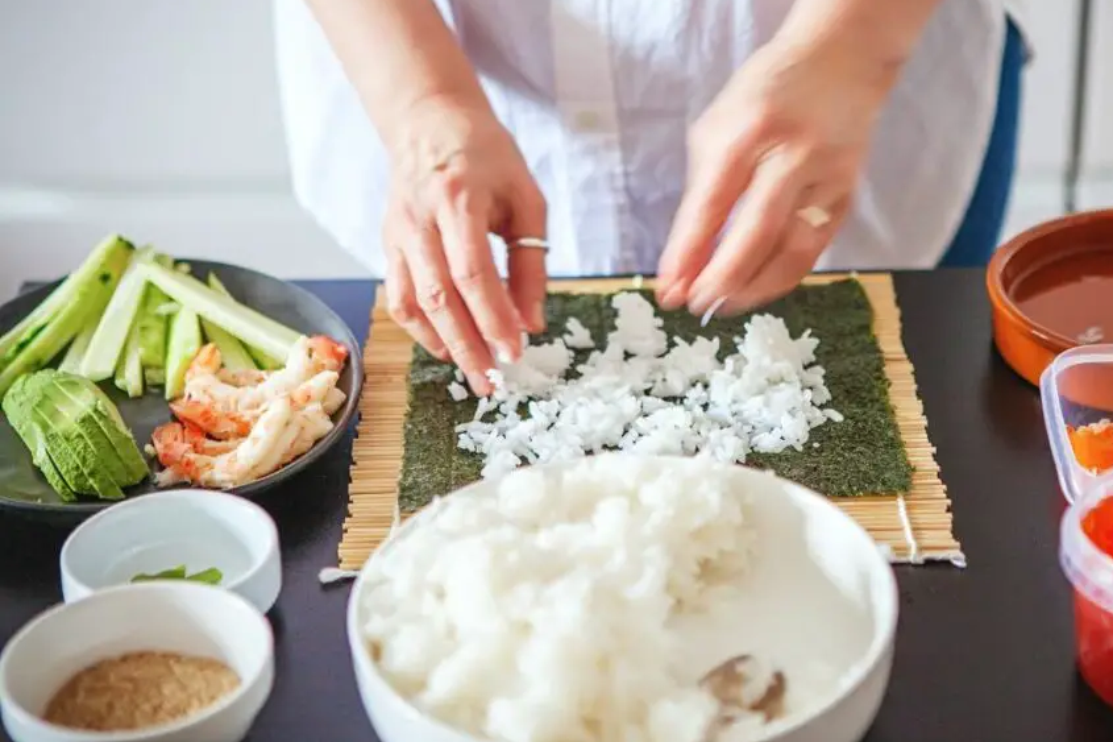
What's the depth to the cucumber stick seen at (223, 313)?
1.090 metres

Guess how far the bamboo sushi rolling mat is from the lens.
0.966 metres

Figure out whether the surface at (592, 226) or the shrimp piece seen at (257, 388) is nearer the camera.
the shrimp piece seen at (257, 388)

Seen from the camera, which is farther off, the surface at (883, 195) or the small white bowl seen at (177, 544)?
the surface at (883, 195)

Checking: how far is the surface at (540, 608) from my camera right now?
0.821 metres

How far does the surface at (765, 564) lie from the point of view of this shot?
0.889 metres

